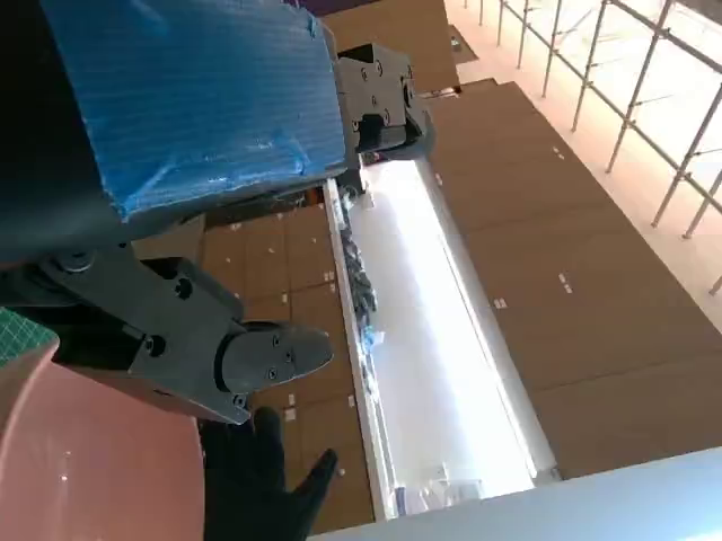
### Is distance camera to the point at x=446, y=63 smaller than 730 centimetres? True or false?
true

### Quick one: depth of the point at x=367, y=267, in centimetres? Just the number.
267.5

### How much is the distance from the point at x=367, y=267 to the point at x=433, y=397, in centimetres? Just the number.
91.6

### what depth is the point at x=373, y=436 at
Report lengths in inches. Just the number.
74.2

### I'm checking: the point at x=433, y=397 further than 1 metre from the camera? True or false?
true

